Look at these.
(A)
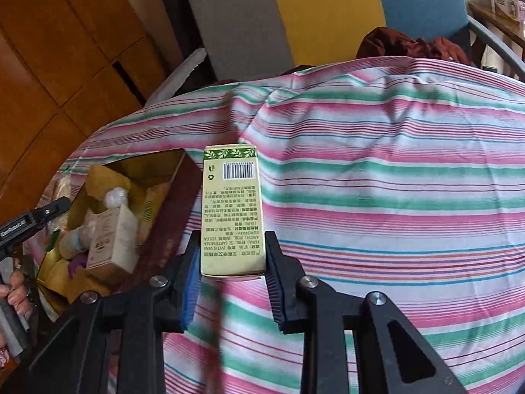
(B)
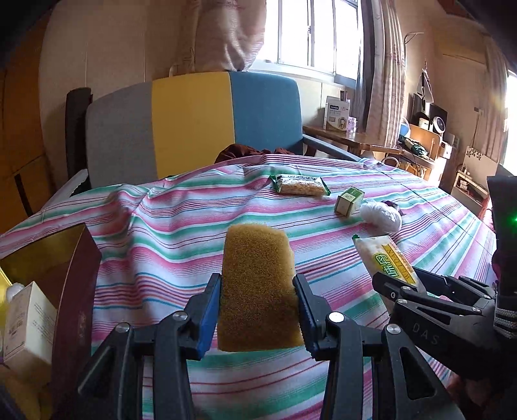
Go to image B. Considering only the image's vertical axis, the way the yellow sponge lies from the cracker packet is down.
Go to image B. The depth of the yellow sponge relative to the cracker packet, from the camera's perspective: closer.
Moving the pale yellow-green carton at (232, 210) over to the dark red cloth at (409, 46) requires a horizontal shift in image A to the right.
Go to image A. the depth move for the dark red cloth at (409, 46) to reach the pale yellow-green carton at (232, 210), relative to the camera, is closer
